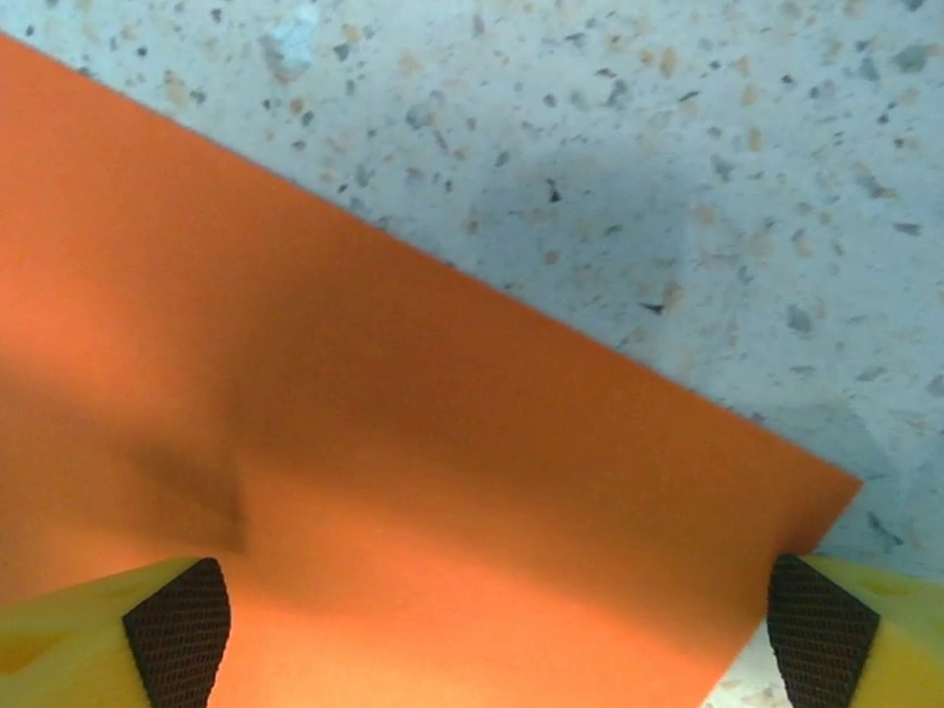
**Move the jaws to point at the smooth orange sheet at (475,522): how far each way? Use a full sentence.**
In the wrist camera view, aligning the jaws with the smooth orange sheet takes a move of 0.3cm left and 0.6cm up.

**What's the approach-axis offset to the smooth orange sheet from the fingertips? Use a full sentence.**
The approach depth from the fingertips to the smooth orange sheet is about 0.8cm.

